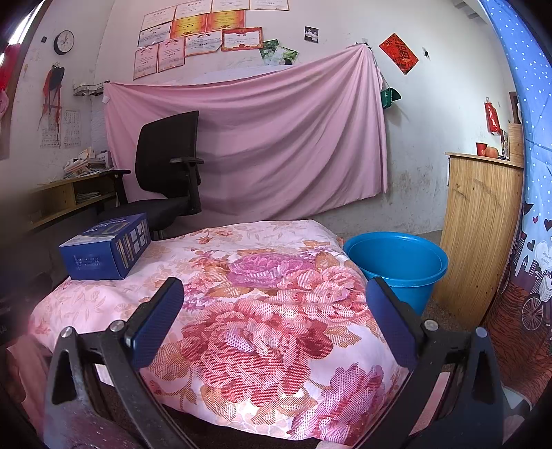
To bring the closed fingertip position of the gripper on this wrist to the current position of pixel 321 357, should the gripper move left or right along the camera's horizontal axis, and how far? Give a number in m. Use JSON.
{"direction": "right", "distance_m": 0.040}

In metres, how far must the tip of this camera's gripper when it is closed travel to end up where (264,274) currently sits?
0.17

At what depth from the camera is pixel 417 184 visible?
142.3 centimetres

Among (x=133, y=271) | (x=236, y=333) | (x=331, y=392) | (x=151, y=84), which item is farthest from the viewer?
(x=151, y=84)

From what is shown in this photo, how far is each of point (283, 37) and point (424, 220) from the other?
6.030 ft

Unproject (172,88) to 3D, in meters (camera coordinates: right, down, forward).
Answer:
(-0.617, -0.814, 1.017)

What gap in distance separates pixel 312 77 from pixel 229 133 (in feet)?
2.09

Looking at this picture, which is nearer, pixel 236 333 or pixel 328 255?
pixel 236 333

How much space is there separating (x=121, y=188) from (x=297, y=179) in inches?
41.99

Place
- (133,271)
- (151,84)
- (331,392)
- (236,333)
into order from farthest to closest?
(151,84) → (133,271) → (236,333) → (331,392)

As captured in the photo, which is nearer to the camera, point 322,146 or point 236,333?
point 236,333

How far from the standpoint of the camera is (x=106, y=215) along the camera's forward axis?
2.618 ft

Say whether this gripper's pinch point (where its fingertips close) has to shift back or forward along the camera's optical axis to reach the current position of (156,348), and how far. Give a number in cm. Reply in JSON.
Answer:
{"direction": "back", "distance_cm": 6.1}

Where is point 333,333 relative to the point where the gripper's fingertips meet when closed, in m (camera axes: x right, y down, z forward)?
(0.055, 0.068, 0.041)

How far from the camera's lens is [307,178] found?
49.54 inches

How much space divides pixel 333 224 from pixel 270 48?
4.255ft

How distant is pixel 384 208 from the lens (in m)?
1.45

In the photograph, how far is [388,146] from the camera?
4.311 feet

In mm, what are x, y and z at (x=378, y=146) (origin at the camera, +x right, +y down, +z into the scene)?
(714, -495, 1232)

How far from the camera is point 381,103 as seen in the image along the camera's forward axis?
113.8cm

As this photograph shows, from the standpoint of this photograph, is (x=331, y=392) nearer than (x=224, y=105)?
Yes

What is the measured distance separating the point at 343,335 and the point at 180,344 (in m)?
0.15

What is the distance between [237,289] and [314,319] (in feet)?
0.35

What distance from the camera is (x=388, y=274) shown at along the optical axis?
535mm

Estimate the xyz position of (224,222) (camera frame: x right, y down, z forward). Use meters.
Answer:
(-0.298, 0.013, 1.293)

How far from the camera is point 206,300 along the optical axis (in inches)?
9.42

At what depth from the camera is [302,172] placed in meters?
1.26
